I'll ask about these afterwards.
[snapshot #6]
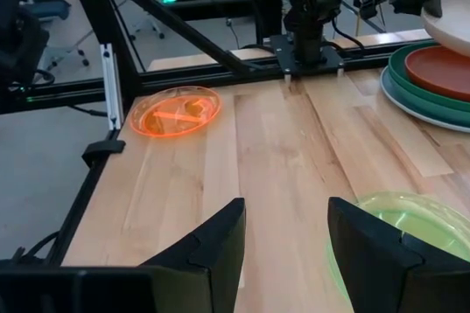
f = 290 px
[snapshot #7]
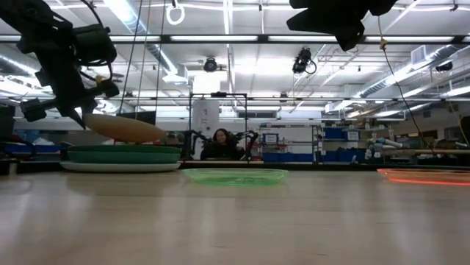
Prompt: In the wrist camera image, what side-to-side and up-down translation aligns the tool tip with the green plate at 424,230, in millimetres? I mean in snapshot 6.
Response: right by 155, down by 116

